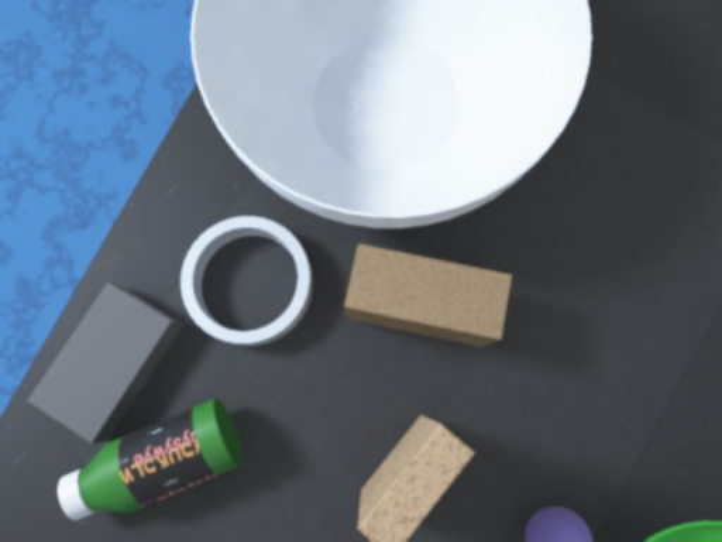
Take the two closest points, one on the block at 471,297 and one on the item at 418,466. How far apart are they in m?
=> 0.057
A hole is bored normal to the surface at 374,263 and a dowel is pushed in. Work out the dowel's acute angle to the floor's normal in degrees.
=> 0
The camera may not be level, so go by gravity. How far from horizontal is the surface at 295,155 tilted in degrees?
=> 40
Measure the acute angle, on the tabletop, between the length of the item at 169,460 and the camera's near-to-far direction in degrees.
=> 72
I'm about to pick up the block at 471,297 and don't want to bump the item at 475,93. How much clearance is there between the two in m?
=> 0.012
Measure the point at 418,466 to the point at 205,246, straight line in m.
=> 0.226
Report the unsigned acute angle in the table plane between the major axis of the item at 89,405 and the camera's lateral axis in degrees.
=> 59
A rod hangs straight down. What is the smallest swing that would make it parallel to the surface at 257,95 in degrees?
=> 45
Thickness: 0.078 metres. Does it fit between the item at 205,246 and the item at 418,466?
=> Yes
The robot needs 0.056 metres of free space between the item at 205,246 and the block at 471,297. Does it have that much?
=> No
